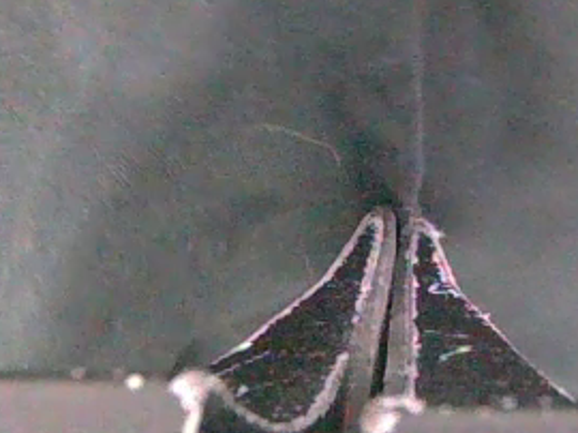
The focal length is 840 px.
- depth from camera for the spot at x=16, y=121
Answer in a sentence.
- The distance between the lens and the spot at x=16, y=121 is 146mm.
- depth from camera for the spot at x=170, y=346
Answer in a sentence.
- The distance between the lens and the spot at x=170, y=346 is 168mm.
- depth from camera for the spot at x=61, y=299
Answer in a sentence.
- The distance between the lens and the spot at x=61, y=299 is 162mm.
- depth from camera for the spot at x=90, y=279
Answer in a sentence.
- The distance between the lens and the spot at x=90, y=279 is 161mm.
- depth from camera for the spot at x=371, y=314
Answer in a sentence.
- The distance between the lens and the spot at x=371, y=314 is 100mm.
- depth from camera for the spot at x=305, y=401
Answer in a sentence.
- The distance between the lens and the spot at x=305, y=401 is 73mm.
